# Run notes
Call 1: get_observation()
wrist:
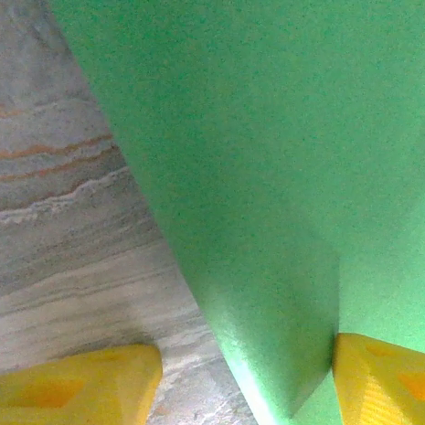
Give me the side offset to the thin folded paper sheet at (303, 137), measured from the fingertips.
Right 1.2 cm
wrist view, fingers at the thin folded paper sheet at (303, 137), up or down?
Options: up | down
up
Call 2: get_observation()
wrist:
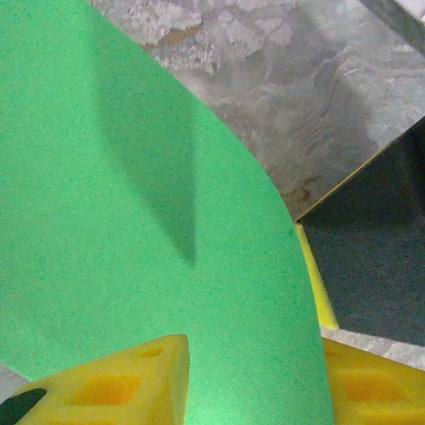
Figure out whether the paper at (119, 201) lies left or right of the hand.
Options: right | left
left
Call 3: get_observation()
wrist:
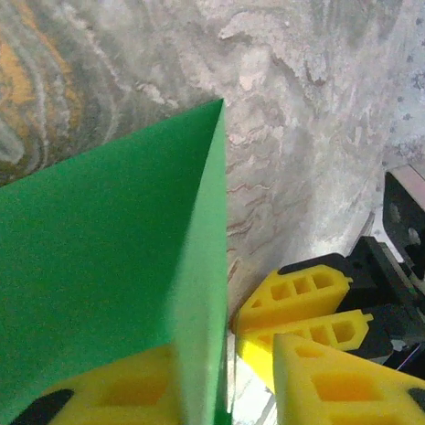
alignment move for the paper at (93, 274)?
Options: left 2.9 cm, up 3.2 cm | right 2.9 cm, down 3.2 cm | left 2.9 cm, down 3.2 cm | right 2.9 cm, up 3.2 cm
left 2.9 cm, up 3.2 cm
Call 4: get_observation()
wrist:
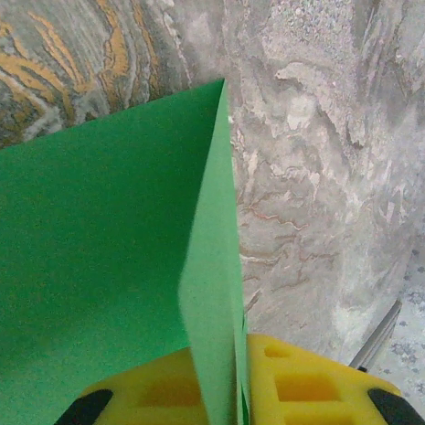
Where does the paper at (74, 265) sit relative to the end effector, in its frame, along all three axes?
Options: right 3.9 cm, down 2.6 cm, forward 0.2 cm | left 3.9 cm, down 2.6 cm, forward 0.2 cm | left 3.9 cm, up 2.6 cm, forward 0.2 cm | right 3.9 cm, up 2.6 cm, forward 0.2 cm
left 3.9 cm, up 2.6 cm, forward 0.2 cm
